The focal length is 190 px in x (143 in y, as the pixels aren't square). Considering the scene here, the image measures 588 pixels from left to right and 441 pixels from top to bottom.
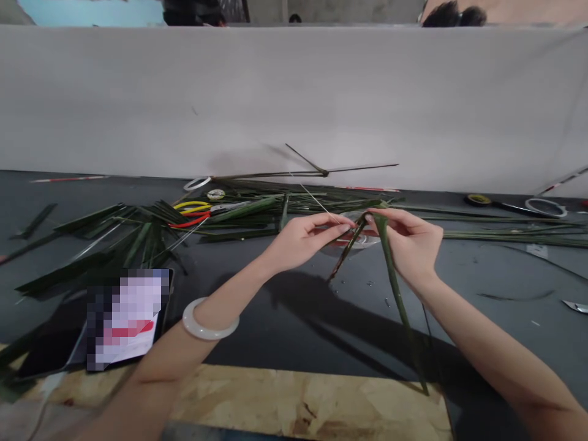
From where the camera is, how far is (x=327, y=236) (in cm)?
22.1

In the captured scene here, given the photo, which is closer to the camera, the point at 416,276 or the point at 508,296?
the point at 416,276

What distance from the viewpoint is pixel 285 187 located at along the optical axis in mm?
559

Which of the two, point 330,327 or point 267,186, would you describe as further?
point 267,186

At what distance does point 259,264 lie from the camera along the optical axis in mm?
221

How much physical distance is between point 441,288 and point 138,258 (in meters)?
0.529

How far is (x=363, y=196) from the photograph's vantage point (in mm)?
531

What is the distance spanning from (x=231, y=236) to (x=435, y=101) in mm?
674

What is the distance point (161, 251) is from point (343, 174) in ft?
1.690

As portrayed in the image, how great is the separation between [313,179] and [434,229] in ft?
1.382

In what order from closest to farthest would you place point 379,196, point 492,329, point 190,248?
point 492,329 → point 190,248 → point 379,196

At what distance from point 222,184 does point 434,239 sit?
599mm

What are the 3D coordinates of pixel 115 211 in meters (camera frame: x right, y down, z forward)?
(-0.460, -0.030, 0.535)

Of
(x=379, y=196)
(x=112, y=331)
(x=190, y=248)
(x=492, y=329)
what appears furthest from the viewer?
(x=379, y=196)

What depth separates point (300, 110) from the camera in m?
0.476

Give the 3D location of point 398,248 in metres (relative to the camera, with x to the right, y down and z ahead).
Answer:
(0.115, 0.040, 0.204)

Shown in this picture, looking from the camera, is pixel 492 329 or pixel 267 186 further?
pixel 267 186

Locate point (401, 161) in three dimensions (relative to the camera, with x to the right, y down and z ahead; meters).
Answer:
(0.304, -0.218, 0.529)

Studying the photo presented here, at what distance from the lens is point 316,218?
0.734 feet

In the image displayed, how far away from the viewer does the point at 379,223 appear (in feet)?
0.676

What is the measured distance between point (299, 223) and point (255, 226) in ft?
0.873

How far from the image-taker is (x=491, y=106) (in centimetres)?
47.3

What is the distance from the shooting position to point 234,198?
524 millimetres
